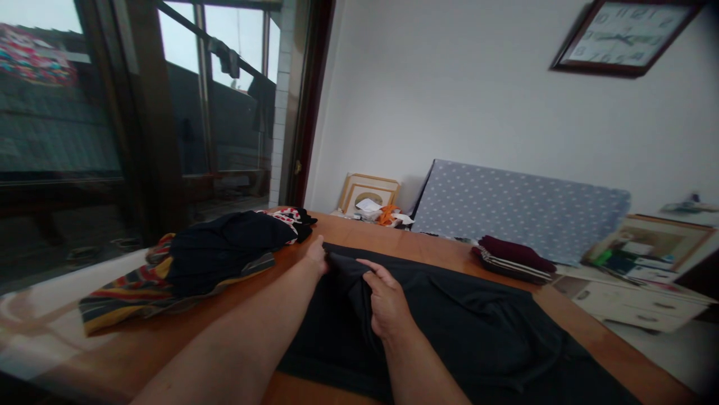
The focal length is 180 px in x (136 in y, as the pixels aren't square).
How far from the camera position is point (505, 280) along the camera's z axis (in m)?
0.569

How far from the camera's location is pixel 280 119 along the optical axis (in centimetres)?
125.8

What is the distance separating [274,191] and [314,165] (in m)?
0.466

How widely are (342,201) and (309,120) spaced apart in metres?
0.886

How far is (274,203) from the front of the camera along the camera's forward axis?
1598 mm

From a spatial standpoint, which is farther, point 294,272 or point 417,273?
point 417,273

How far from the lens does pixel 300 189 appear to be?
145.9cm

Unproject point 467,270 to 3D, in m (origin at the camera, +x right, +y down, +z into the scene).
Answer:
(0.349, 0.274, 0.588)

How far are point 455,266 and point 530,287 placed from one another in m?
0.241

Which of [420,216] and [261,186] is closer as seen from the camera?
[420,216]

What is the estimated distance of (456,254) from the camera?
0.724 meters

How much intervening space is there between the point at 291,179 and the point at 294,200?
22.7 centimetres

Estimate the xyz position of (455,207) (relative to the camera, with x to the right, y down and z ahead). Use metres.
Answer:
(0.718, -0.005, 1.359)

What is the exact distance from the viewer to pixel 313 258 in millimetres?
400

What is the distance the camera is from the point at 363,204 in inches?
61.78

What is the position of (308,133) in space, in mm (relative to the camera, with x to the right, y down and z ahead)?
(-386, -721, 1305)

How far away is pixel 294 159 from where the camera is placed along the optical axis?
132.2cm

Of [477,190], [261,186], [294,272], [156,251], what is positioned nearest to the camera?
[294,272]

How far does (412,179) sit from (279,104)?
3.888 ft

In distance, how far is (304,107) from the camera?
1.175 meters

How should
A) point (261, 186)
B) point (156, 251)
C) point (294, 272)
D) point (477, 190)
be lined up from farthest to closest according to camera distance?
point (261, 186) > point (477, 190) > point (156, 251) > point (294, 272)

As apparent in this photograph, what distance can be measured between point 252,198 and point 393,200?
1446mm

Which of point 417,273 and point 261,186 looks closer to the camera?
point 417,273
